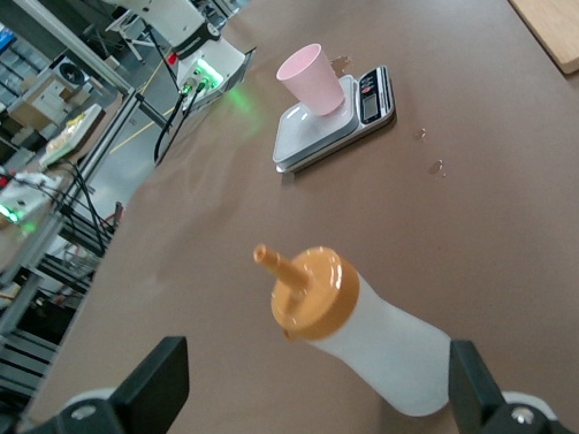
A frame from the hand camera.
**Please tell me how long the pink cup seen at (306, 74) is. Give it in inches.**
About 3.9in.

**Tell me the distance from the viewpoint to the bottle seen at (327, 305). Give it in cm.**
About 23.7cm.

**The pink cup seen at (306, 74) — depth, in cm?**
About 60.4cm.

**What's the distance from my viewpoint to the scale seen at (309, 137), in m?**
About 0.652m.

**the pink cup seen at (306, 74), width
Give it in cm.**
About 6.5cm.

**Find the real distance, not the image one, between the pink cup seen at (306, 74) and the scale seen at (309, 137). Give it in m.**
About 0.094m.

